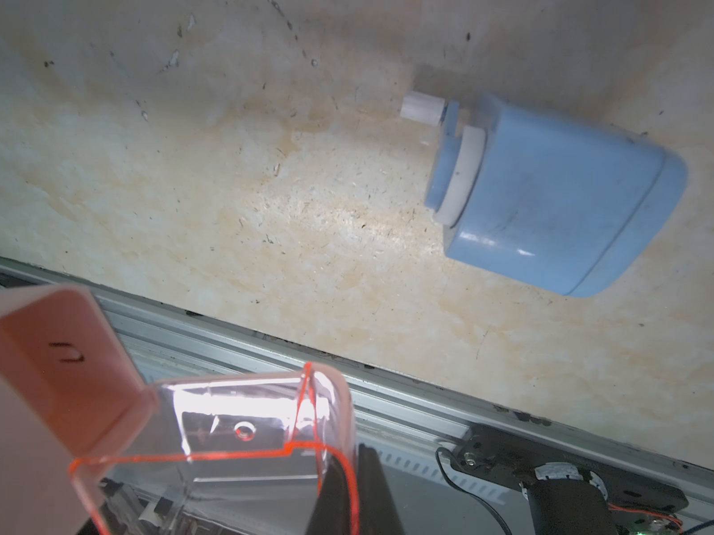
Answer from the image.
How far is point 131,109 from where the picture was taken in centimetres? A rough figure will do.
I'd say 20 cm.
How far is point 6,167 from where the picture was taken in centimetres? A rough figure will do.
I'd say 25 cm.
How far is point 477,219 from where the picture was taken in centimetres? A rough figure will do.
I'd say 11 cm.
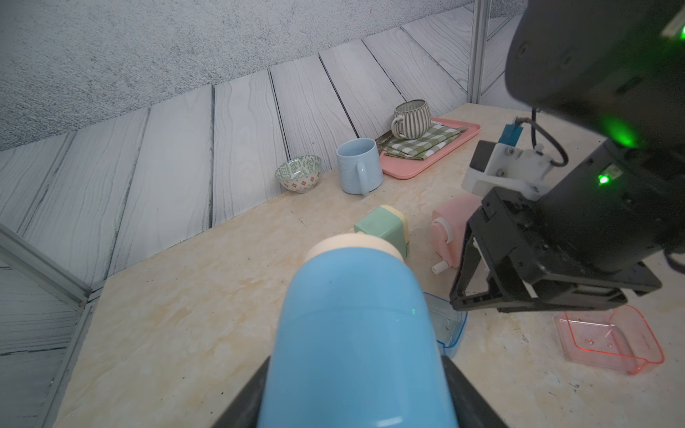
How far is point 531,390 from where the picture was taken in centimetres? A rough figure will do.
I'd say 22 cm.
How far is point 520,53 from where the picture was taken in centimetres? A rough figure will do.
I'd say 9 cm.
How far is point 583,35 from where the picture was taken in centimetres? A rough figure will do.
I'd say 7 cm.
